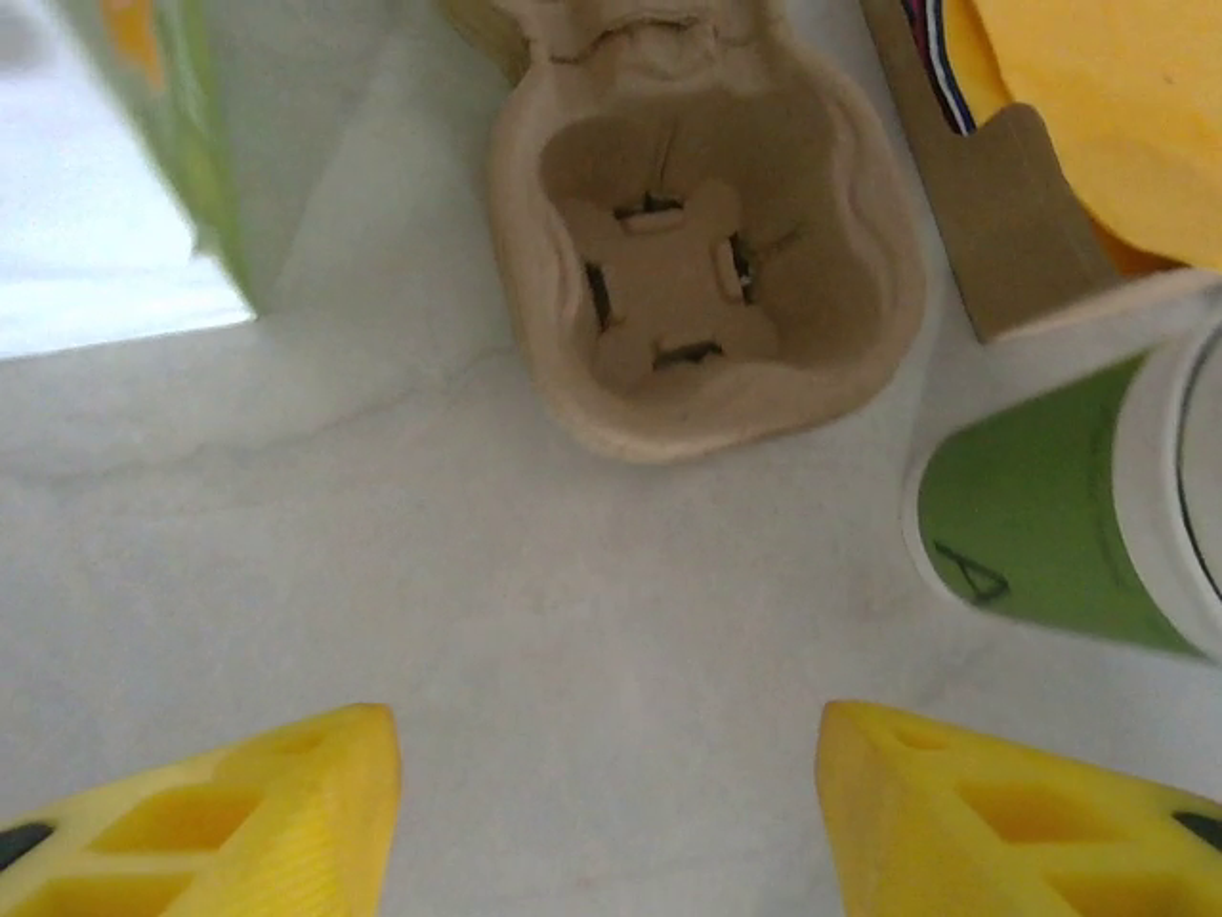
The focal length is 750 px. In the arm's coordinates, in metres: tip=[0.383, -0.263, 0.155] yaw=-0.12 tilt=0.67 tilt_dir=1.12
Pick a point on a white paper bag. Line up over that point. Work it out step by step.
White paper bag: pixel (113, 172)
Going straight down, the gripper lands at: (491, 659)
Offset right in the image ≈ -0.077 m
Offset up in the image ≈ 0.091 m
Image right, in the arm's axes = (cos(yaw), sin(yaw)) = (cos(-0.12), sin(-0.12)) = (0.993, -0.120)
Image up, in the arm's axes = (-sin(yaw), cos(yaw)) = (0.120, 0.993)
Move = offset right × image right + offset up × image up = -0.077 × (0.993, -0.120) + 0.091 × (0.120, 0.993) = (-0.066, 0.100) m
Goal = tip + move = (0.383, -0.263) + (-0.066, 0.100) = (0.317, -0.163) m
Length of the move = √((-0.066)² + 0.100²) = 0.120 m
Already lined up (within 0.02 m)? 0.120 ≥ 0.02, so no
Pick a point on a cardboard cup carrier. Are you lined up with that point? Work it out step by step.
Cardboard cup carrier: pixel (697, 249)
Going straight down, the gripper lands at: (491, 659)
Offset right in the image ≈ 0.057 m
Offset up in the image ≈ 0.121 m
Image right, in the arm's axes = (cos(yaw), sin(yaw)) = (cos(-0.12), sin(-0.12)) = (0.993, -0.120)
Image up, in the arm's axes = (-sin(yaw), cos(yaw)) = (0.120, 0.993)
Move = offset right × image right + offset up × image up = 0.057 × (0.993, -0.120) + 0.121 × (0.120, 0.993) = (0.071, 0.113) m
Goal = tip + move = (0.383, -0.263) + (0.071, 0.113) = (0.454, -0.150) m
Length of the move = √(0.071² + 0.113²) = 0.133 m
Lined up (within 0.02 m)? 0.133 ≥ 0.02, so no
